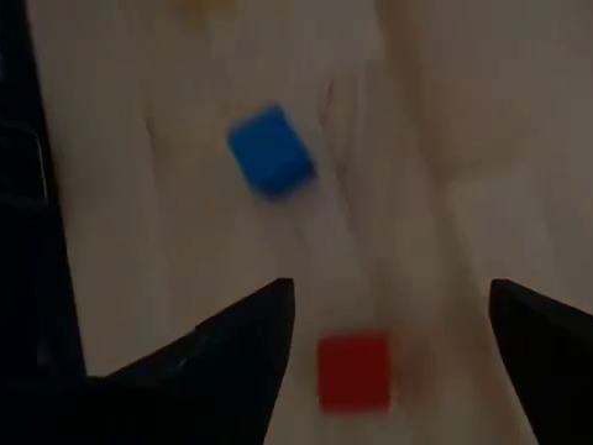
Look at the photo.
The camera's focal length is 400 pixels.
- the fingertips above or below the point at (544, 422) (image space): Above.
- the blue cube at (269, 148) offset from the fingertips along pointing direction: 8.8 centimeters.
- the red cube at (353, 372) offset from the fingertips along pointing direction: 3.9 centimeters.
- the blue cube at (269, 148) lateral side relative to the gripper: Left.
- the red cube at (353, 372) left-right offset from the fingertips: Left: 1.2 centimeters.
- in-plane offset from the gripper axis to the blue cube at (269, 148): Left: 5.0 centimeters, up: 2.3 centimeters.
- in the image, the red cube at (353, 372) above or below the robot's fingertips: Below.
